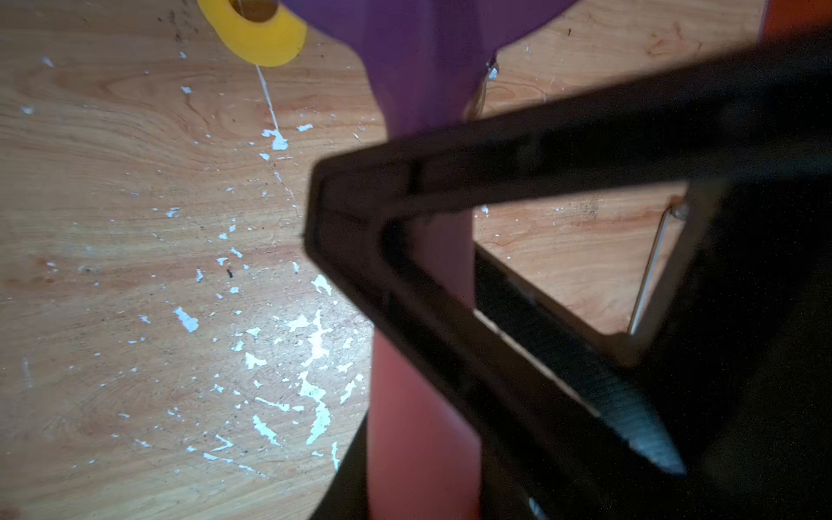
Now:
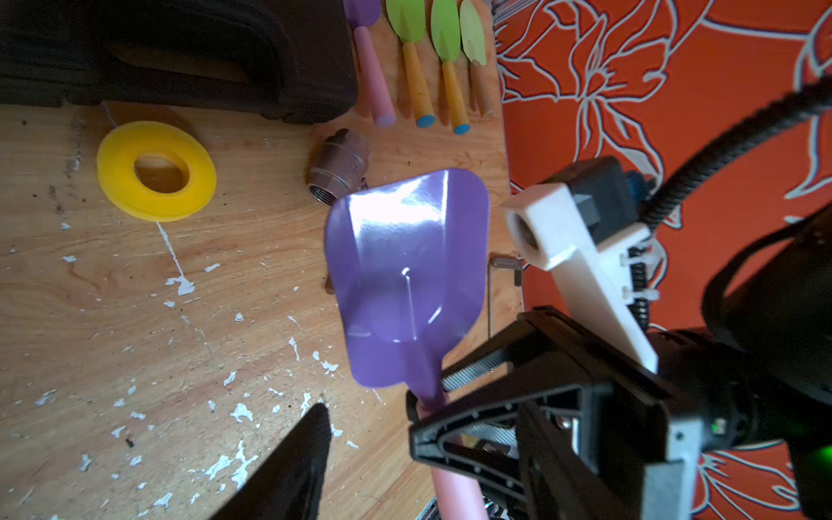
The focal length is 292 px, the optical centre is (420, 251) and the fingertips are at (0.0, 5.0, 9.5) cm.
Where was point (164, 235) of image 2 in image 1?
[262, 81]
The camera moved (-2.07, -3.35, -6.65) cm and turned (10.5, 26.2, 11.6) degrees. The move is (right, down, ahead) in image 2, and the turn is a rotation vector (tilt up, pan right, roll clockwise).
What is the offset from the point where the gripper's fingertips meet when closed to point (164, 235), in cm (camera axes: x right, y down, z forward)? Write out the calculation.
Same point in image 1: (262, 81)
Lens distortion: small
Without the rotation = (262, 81) rotated by (-10.5, -26.2, -11.6) degrees = (-3, 145)
Disparity in x = -3 - 164 = -167 px
Pixels from centre = -3 - 420 = -423 px
Depth = (focal length * move right - pixels from centre * move ahead) / disparity = (292 * (-2.07) - (-423) * (-6.65)) / (-167) = (-604.44 - 2812.95) / (-167) = -3417.39 / (-167) = 20.5 cm
Right of the camera = (x - centre x) * depth / focal length = (164 - 420) * 20.5 / 292 = -18.0 cm
Down from the camera = (y - centre y) * depth / focal length = (235 - 251) * 20.5 / 292 = -1.1 cm
From the fingertips = (right, down, depth) - fingertips = (-18.0, -1.1, 20.5) - (0.0, 5.0, 9.5) = (-18.0, -6.1, 11.0) cm
Between the fingers? no
